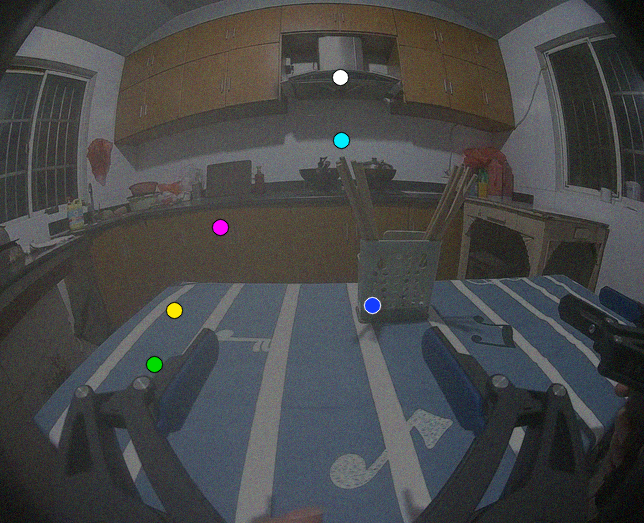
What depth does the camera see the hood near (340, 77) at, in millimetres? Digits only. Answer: 1363
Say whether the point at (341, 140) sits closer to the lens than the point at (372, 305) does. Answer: No
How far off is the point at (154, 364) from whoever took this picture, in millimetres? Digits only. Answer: 280
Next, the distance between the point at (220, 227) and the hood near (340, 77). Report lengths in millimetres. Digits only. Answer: 1345
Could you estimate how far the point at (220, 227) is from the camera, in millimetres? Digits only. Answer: 1561
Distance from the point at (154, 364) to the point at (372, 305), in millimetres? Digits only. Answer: 363
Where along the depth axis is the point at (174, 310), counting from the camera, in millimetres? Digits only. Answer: 436
